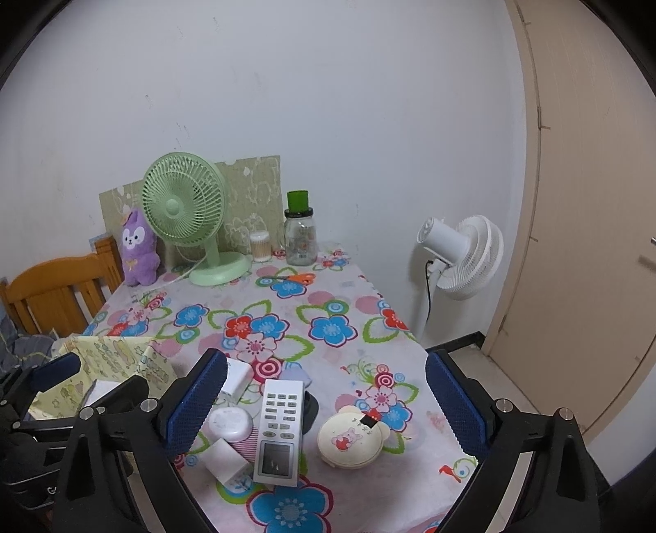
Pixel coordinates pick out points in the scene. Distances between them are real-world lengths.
Input: Could you work out the distance between point (356, 100) and point (383, 269)? Roughly is fine. Reply in plain English.
Output: Somewhere around 578 mm.
Input: Depth comparison between point (340, 424) and point (383, 269): which is farther? Reply in plain English.
Output: Point (383, 269) is deeper.
Input: Tell which is farther away: point (520, 189) or point (144, 374). Reply in plain English.
Output: That would be point (520, 189).
Input: Which is the closer of the two, point (338, 315) or point (356, 100)? Reply in plain English.
Output: The closer one is point (338, 315).
Input: Please estimate how far point (338, 315) lies from point (236, 272). Roughly is fine. Reply in plain English.
Output: Approximately 299 mm.
Input: What's the camera depth reading for point (236, 272)? Roughly is fine. Reply in plain English.
Output: 604 mm from the camera.
